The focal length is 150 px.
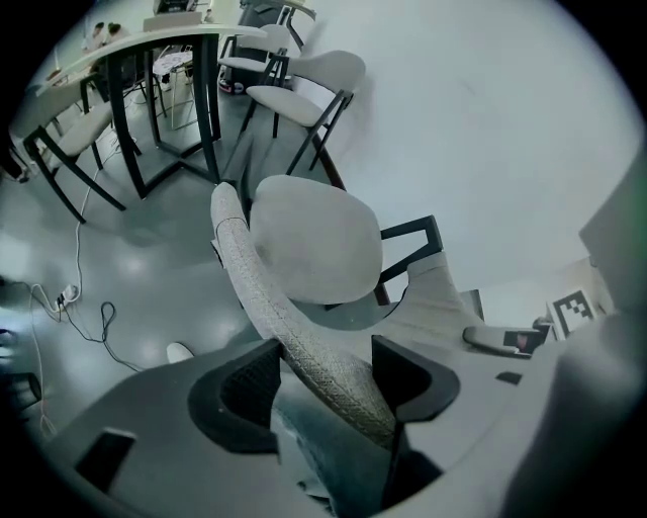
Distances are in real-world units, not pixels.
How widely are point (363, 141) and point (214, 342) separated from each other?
53.10 inches

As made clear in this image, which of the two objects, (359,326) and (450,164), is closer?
(450,164)

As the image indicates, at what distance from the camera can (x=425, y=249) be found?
385 millimetres

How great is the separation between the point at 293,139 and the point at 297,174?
45.3 cm

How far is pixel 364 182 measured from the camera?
0.89 metres

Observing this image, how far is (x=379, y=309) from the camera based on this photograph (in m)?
0.99

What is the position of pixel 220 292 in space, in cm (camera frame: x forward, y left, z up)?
(61.6, 48.0, -13.9)

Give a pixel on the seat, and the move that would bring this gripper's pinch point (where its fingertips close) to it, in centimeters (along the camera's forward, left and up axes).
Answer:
[313,249], offset (27.9, 3.8, 8.7)

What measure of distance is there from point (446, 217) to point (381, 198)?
373 millimetres

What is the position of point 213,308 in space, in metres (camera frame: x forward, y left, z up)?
(0.584, 0.502, -0.204)

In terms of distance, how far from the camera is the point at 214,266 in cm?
63.1

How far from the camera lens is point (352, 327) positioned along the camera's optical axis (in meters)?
0.86

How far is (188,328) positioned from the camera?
50.4 cm

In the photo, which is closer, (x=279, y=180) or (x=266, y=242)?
(x=266, y=242)

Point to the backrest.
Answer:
(302, 333)

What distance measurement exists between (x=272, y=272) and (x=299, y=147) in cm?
125.7

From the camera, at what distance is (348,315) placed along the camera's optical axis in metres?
0.87

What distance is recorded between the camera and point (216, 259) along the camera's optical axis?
0.64 m

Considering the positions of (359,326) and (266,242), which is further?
(359,326)
